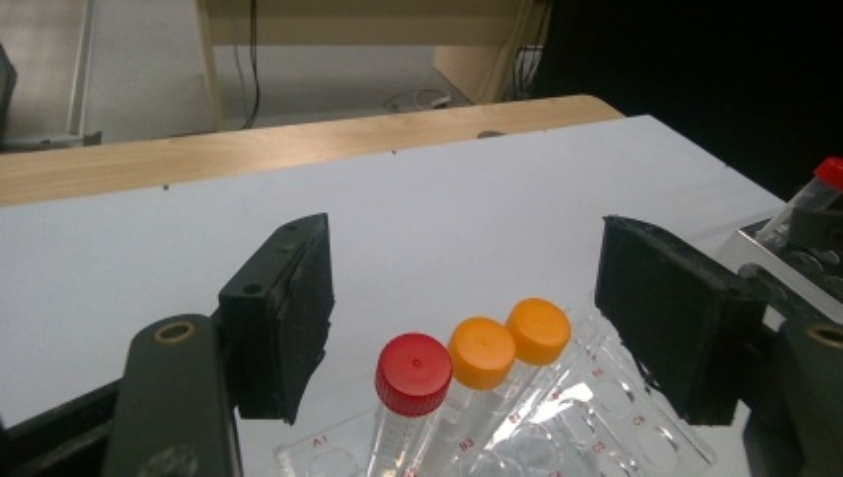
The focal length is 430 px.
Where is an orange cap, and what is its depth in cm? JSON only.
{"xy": [482, 344], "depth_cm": 13.5}
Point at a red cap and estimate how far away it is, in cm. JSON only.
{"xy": [414, 362], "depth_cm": 11.9}
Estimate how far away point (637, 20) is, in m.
1.194
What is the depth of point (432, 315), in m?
0.291
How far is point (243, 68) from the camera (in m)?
1.878
